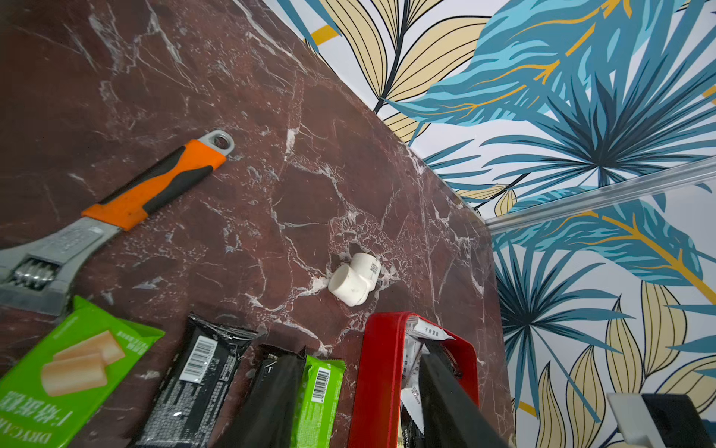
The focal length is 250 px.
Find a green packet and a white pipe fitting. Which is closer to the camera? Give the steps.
Green packet: pixel (63, 380), depth ≈ 13.8 cm
White pipe fitting: pixel (354, 279), depth ≈ 27.7 cm
Comparison: 13.8 < 27.7
Closer: green packet
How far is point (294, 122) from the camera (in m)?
0.317
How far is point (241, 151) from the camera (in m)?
0.257
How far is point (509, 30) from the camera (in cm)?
35.7
